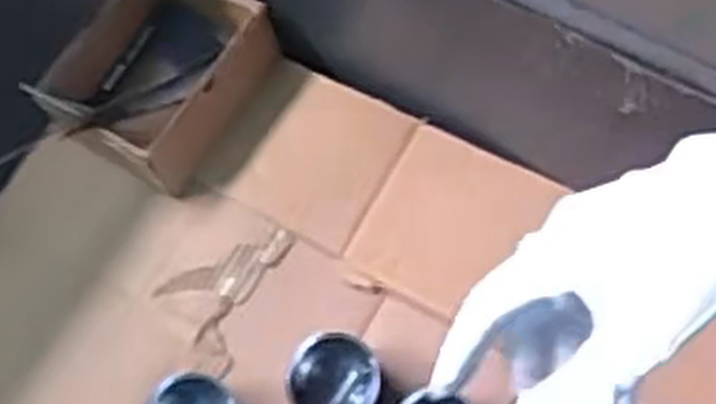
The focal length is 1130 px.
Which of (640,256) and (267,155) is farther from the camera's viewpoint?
(267,155)

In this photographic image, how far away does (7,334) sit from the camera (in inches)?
44.48

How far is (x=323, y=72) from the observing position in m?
1.182

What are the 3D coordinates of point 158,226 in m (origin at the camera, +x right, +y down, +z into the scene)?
(-0.196, 0.024, 1.130)

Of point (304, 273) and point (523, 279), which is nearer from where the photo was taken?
point (523, 279)

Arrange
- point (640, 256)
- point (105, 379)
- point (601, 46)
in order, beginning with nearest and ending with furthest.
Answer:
point (640, 256)
point (601, 46)
point (105, 379)

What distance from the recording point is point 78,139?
45.09 inches

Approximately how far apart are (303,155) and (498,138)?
0.641ft

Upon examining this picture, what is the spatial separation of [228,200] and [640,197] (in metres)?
0.743

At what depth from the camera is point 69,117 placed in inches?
43.93

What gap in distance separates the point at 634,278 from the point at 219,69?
0.771 metres

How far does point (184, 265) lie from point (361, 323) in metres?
0.182

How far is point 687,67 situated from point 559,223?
16.68 inches

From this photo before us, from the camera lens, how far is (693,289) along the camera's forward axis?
0.401 meters

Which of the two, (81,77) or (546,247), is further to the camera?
(81,77)

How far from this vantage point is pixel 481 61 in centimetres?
98.3

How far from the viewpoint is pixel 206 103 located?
1108mm

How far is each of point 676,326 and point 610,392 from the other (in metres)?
0.033

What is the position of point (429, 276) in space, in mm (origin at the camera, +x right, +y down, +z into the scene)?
(70, 72, 1096)

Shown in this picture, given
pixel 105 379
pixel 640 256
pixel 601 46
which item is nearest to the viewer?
pixel 640 256

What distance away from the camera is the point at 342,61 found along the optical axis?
1.145 meters

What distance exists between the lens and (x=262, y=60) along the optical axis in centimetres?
114.4

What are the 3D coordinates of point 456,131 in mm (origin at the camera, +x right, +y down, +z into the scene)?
(99, -71, 1135)
